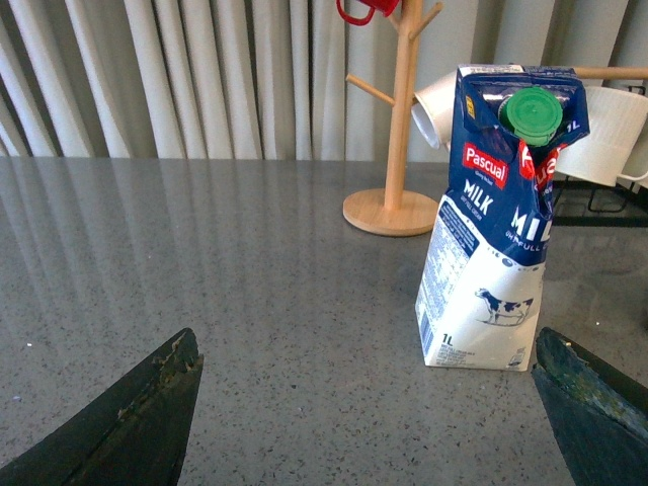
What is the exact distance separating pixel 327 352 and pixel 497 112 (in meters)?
0.201

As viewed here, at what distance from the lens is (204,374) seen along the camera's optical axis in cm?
28.9

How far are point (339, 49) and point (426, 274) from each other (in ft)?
1.483

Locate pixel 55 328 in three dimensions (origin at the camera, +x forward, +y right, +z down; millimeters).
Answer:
(327, -220, 65)

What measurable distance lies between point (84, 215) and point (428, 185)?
1.592ft

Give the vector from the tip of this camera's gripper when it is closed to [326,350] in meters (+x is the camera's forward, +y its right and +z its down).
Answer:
(0.210, -0.007, 0.057)

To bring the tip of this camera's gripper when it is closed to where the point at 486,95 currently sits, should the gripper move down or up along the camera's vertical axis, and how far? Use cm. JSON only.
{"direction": "up", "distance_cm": 10.8}

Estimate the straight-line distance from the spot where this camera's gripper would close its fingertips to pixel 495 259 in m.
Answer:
0.156

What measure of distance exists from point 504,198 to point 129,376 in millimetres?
210

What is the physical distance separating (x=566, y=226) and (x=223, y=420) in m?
0.468

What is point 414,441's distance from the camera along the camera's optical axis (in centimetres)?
24.6

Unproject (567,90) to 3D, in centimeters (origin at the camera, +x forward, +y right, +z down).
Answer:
(22.3, 13.5, -8.8)

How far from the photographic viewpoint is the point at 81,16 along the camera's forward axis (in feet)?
1.995

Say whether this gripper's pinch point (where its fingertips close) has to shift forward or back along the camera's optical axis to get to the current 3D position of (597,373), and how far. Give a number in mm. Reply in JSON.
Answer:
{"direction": "back", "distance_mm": 22}

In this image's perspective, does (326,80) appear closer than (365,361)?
No

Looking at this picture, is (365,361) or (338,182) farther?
(338,182)

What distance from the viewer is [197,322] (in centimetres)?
33.9

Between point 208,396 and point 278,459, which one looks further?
point 208,396

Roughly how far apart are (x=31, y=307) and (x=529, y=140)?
404 mm

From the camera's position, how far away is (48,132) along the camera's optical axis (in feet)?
2.324

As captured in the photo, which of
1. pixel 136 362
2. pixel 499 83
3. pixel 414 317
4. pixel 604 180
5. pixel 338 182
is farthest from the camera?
pixel 338 182

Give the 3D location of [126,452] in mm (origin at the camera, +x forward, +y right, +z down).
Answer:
(68, -34, 35)

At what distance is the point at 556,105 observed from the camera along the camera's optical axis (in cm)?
21.5

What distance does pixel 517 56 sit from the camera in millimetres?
628

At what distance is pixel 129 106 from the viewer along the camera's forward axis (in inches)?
27.58

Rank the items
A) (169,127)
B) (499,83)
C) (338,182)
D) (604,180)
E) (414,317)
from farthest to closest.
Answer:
(169,127), (338,182), (604,180), (414,317), (499,83)

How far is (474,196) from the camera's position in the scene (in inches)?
10.23
